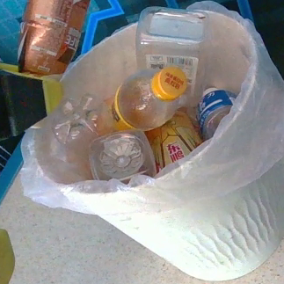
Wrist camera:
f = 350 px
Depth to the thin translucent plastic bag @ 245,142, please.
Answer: 0.283 m.
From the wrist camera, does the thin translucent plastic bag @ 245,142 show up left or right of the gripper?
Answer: Right.
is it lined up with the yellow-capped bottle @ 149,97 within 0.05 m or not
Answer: No.
